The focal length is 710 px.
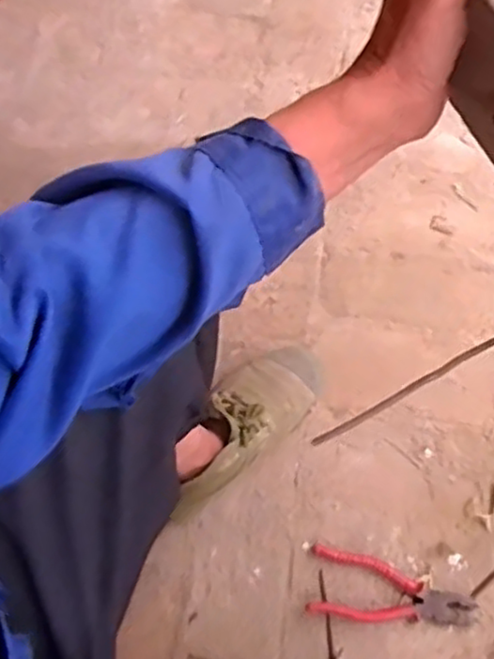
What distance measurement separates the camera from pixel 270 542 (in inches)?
32.68

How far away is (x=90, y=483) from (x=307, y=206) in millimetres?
221

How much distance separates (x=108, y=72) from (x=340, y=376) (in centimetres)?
56.7

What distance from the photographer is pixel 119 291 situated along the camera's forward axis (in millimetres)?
361

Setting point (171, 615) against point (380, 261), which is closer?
point (171, 615)

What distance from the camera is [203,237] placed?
35.8cm

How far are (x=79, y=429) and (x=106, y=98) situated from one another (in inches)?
28.41

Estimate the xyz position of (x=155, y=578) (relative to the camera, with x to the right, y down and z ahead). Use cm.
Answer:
(-10.5, 28.7, 82.3)

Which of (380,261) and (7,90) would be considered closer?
(380,261)

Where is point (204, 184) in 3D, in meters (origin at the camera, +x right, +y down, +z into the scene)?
(-0.021, -0.073, 0.355)

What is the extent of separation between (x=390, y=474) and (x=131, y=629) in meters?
0.35

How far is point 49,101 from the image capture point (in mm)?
1034

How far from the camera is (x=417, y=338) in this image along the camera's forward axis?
871 mm

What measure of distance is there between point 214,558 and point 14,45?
0.81 meters

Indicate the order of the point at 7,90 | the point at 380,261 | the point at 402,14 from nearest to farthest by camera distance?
1. the point at 402,14
2. the point at 380,261
3. the point at 7,90

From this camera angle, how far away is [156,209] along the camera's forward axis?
365 millimetres

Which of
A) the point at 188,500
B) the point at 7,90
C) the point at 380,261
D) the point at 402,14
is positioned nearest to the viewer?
the point at 402,14

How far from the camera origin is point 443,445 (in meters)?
0.85

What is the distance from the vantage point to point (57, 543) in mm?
451

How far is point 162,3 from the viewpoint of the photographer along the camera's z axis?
107.4cm

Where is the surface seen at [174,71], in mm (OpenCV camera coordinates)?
(-106, -379, 1040)

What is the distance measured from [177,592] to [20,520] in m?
0.42
